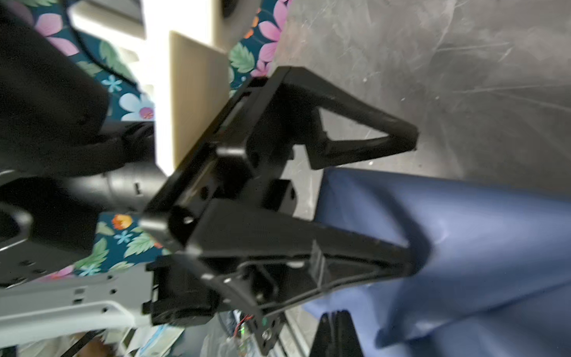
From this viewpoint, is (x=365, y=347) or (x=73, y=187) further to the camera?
(x=73, y=187)

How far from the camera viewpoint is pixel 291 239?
10.0 centimetres

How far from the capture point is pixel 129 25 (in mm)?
87

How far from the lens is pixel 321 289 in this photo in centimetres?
11.8

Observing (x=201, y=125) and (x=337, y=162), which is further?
(x=337, y=162)

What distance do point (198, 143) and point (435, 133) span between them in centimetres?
20.7

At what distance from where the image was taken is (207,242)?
0.326 feet

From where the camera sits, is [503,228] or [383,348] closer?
[503,228]

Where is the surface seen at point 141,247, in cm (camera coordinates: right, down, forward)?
(-33.3, 15.5, 70.1)

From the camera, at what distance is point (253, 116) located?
13.1 centimetres

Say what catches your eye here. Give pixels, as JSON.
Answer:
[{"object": "paper", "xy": [548, 273]}]

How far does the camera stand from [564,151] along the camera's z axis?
14.2 centimetres

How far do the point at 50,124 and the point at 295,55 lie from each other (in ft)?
1.331

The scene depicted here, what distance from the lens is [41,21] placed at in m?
0.492

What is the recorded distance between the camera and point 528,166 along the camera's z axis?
0.519 ft

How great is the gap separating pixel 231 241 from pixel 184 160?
4.1 cm

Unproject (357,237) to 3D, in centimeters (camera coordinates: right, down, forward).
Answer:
(2.8, 2.1, 9.7)

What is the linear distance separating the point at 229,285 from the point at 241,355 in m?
0.413
